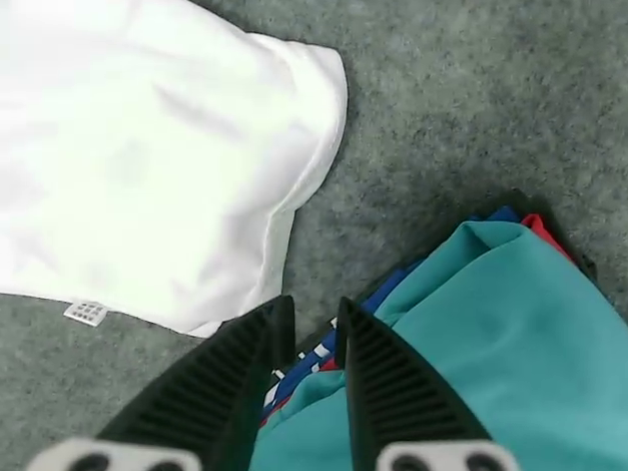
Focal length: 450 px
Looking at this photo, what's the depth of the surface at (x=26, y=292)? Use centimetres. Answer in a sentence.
The distance from the camera to the surface at (x=26, y=292) comes out to 20.1 cm.
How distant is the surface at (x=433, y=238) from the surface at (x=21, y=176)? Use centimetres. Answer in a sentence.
The surface at (x=433, y=238) lies at a distance from the surface at (x=21, y=176) of about 18.4 cm.
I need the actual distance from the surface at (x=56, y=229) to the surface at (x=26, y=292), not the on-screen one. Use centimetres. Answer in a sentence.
The Euclidean distance from the surface at (x=56, y=229) to the surface at (x=26, y=292) measures 3.2 cm.
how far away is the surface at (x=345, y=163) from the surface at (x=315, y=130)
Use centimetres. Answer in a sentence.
A straight line from the surface at (x=315, y=130) to the surface at (x=345, y=163) would be 2.1 cm long.
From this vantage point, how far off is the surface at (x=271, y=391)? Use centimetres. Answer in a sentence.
The surface at (x=271, y=391) has a depth from the camera of 21.4 cm.
